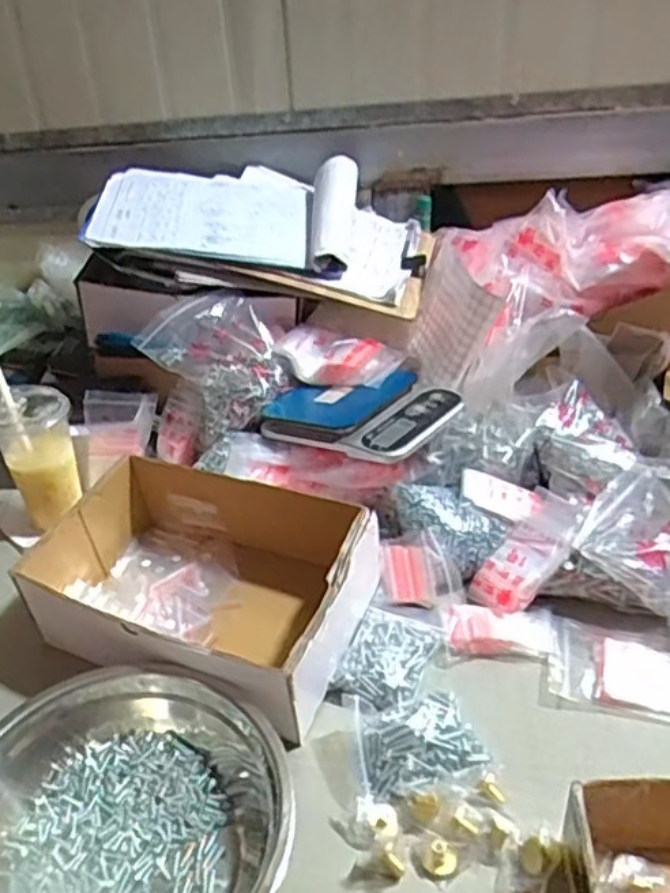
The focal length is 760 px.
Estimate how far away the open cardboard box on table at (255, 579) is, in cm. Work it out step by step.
Opposite edges: (27, 550), (334, 674)
Real size ≈ 31.7 cm
Size in the image = √((334 − 27)² + (674 − 550)²) = 331 px
Distance = focal length × real size ÷ size in the image = 760 × 31.7 ÷ 331 = 72.8 cm
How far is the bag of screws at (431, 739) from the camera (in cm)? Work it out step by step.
Opposite edges: (363, 782), (488, 753)
Real size ≈ 10.3 cm
Size in the image = √((488 − 363)² + (782 − 753)²) = 128 px
Distance = focal length × real size ÷ size in the image = 760 × 10.3 ÷ 128 = 61.2 cm
